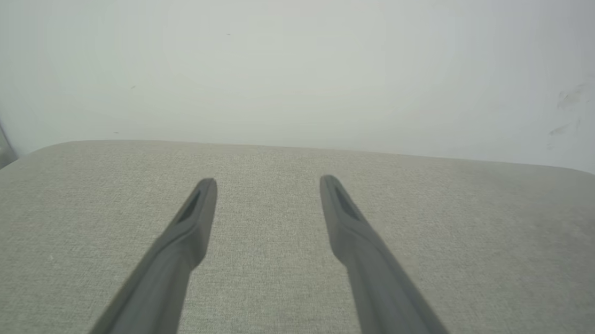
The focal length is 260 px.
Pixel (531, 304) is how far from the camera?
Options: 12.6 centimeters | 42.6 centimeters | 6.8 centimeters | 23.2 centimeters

23.2 centimeters

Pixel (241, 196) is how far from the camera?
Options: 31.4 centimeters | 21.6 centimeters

31.4 centimeters

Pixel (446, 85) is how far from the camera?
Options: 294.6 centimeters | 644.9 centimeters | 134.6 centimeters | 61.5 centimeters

61.5 centimeters

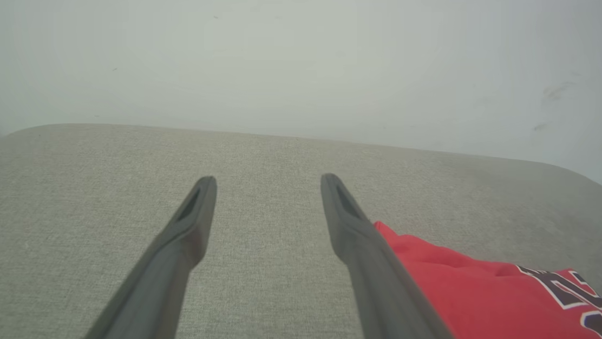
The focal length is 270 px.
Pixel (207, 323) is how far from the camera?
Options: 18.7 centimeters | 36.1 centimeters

18.7 centimeters

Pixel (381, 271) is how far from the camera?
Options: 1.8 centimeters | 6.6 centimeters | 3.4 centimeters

6.6 centimeters

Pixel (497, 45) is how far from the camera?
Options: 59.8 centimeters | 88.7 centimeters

59.8 centimeters

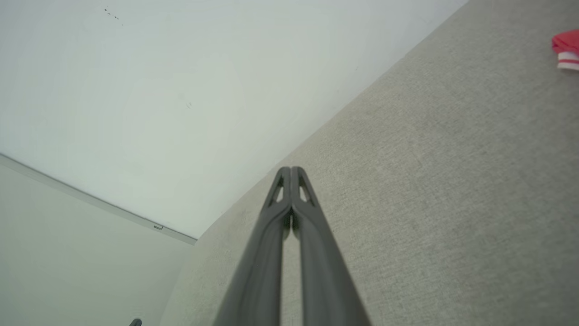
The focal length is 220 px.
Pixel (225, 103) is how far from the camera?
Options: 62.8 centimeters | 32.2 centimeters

62.8 centimeters

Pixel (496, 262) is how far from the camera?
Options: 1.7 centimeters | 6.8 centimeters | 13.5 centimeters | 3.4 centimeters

13.5 centimeters

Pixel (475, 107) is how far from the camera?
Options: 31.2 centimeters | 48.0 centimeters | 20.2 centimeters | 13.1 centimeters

20.2 centimeters

